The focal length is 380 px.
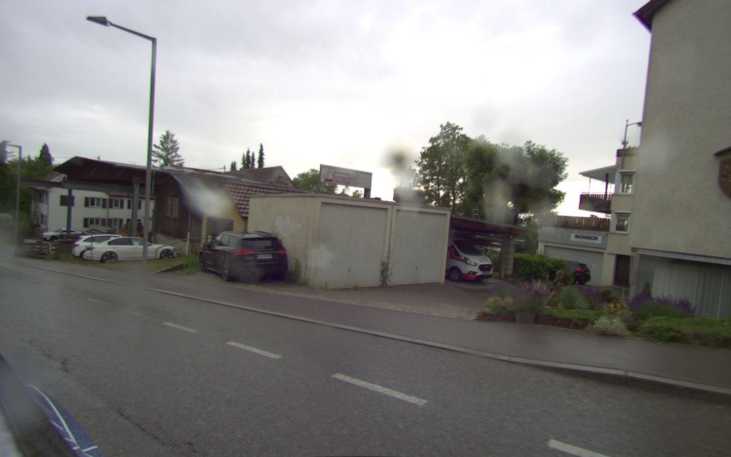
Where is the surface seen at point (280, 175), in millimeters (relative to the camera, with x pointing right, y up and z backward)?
(-8066, 5091, -38484)

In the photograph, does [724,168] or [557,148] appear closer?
[724,168]

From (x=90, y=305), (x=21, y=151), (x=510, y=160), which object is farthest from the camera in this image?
(x=21, y=151)

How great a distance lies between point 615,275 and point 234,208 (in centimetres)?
2487

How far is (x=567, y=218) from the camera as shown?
2830 centimetres

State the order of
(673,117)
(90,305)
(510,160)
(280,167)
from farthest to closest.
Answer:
1. (280,167)
2. (510,160)
3. (673,117)
4. (90,305)

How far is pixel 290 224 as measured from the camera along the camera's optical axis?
498 inches

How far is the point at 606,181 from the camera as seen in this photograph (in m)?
27.5

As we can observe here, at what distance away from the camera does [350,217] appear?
480 inches

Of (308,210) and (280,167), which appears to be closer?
(308,210)

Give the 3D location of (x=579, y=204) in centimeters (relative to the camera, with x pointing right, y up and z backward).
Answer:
(1594, 160, -2755)

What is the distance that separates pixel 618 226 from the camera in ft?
84.4

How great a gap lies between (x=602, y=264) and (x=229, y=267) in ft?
84.9

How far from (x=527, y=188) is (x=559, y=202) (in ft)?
5.13

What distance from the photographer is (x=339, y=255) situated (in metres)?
12.0

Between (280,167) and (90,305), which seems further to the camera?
(280,167)

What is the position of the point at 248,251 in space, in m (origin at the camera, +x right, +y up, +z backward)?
(-3.25, -0.70, -11.06)

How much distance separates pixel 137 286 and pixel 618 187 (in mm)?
28369

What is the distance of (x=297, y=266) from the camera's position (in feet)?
39.4

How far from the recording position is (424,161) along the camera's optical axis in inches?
1905

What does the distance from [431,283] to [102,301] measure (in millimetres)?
10489

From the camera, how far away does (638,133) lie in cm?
951

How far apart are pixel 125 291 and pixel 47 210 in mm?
49279
